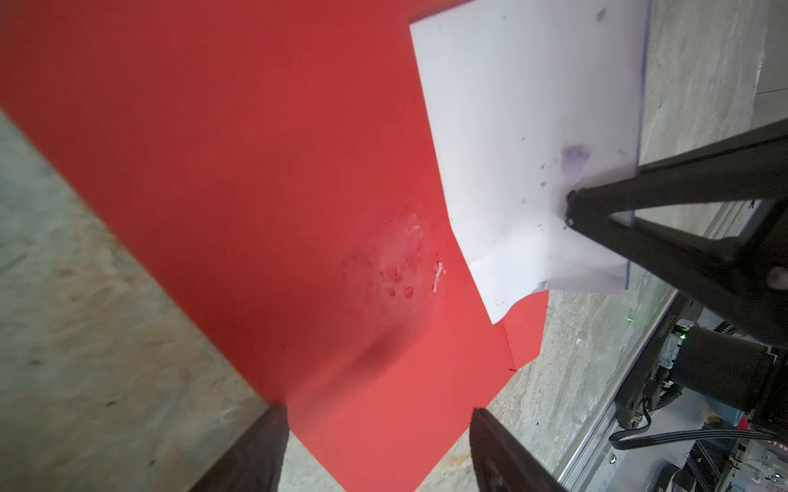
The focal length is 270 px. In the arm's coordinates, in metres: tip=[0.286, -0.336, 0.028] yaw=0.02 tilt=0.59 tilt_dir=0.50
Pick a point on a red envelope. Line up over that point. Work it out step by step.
Red envelope: pixel (231, 124)
Spot straight below the gripper: (354, 390)
Offset right in the picture: about -0.034 m
Offset up in the picture: about 0.088 m
Picture right, in the arm's axes = (cos(yaw), sin(yaw)) = (cos(0.02), sin(0.02)) = (1.000, 0.020)
Picture up, in the arm's axes = (-sin(yaw), cos(yaw)) = (-0.020, 1.000)
Move = offset right * picture right + offset up * picture up = -0.034 * (1.000, 0.020) + 0.088 * (-0.020, 1.000) = (-0.036, 0.087) m
Target = tip + move = (0.286, -0.336) + (-0.036, 0.087) = (0.250, -0.249) m
Length of the move = sqrt((-0.036)^2 + 0.087^2) = 0.094 m
Lined up to begin with (within 0.02 m)? 0.094 >= 0.02, so no
